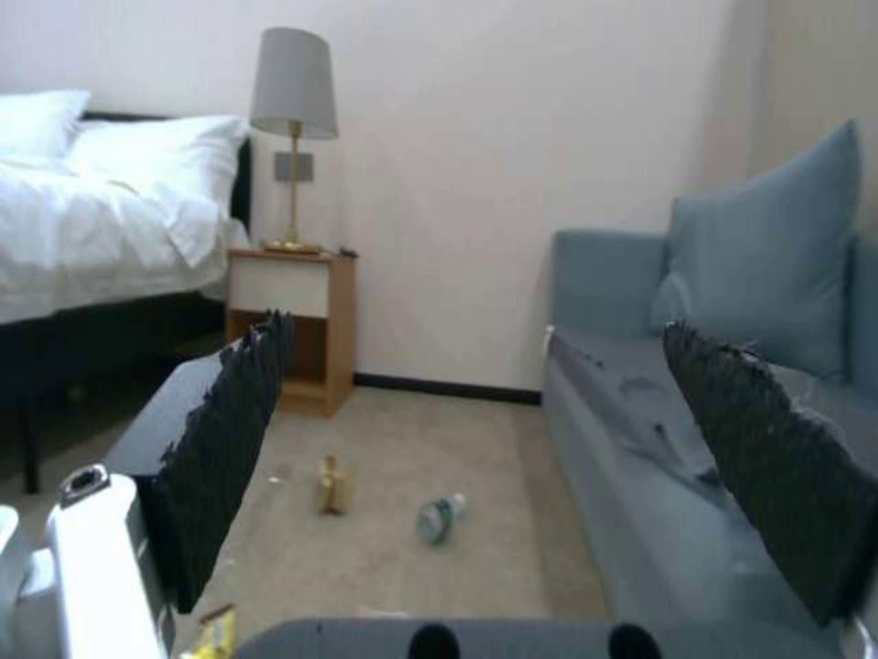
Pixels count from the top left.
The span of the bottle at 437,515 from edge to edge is 3.1 inches.
